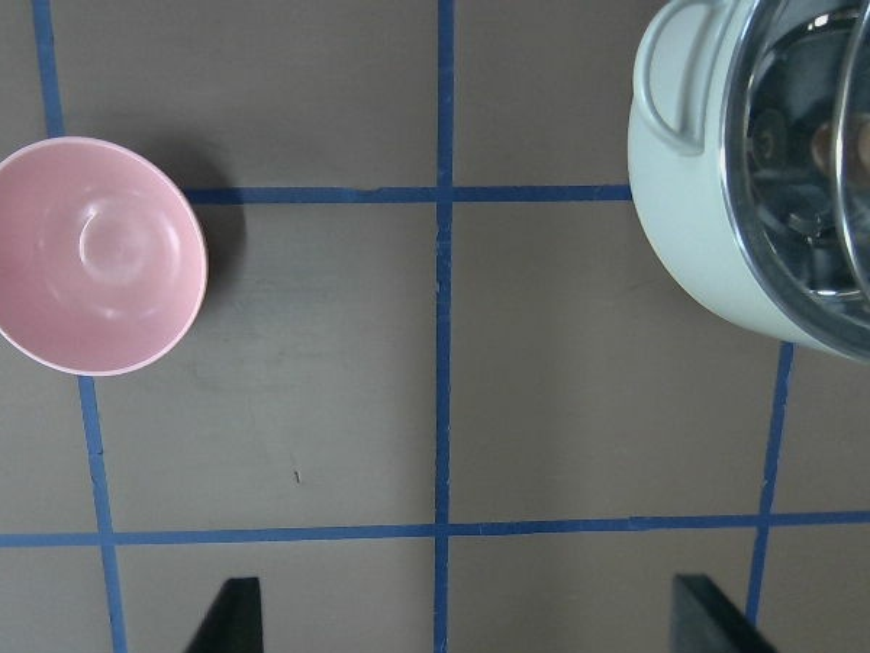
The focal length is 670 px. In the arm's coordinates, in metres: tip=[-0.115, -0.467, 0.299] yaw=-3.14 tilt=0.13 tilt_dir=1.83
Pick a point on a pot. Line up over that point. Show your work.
Pot: pixel (730, 83)
Spot straight below the gripper: (414, 335)
Offset right in the picture ≈ 0.135 m
Offset up in the picture ≈ 0.140 m
Picture right, in the arm's axes = (cos(yaw), sin(yaw)) = (cos(-3.14), sin(-3.14)) = (-1.000, -0.002)
Picture up, in the arm's axes = (-sin(yaw), cos(yaw)) = (0.002, -1.000)
Move = offset right × picture right + offset up × picture up = 0.135 × (-1.000, -0.002) + 0.140 × (0.002, -1.000) = (-0.135, -0.140) m
Target = tip + move = (-0.115, -0.467) + (-0.135, -0.140) = (-0.250, -0.607) m
Length of the move = √((-0.135)² + (-0.140)²) = 0.194 m
Lined up before the move (within 0.02 m)? 0.194 ≥ 0.02, so no
